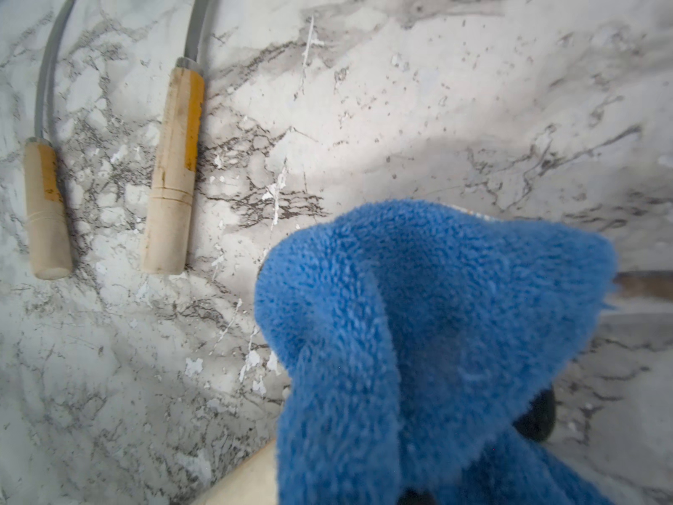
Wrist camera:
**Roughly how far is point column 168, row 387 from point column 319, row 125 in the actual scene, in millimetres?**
185

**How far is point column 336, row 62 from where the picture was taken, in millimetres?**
161

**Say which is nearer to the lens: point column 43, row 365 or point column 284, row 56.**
point column 284, row 56

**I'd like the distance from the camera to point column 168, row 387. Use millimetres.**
192

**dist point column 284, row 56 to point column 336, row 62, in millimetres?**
39

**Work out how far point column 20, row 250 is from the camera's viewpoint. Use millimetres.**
298

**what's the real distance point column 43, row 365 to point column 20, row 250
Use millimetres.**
119

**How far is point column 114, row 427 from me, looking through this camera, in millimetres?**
211

